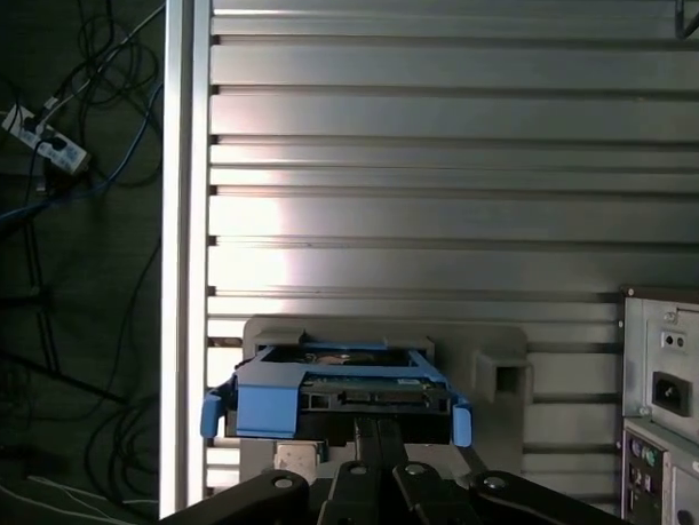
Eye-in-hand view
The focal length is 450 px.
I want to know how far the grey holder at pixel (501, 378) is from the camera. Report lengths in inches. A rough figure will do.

The depth is 13in.

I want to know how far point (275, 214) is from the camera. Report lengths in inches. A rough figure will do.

The depth is 14in.

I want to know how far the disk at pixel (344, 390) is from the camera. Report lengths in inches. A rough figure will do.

The depth is 8in.

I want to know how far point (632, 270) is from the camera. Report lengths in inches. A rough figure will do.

The depth is 14in.

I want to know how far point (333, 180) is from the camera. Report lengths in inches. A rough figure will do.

The depth is 14in.

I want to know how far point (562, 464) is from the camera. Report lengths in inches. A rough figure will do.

The depth is 14in.

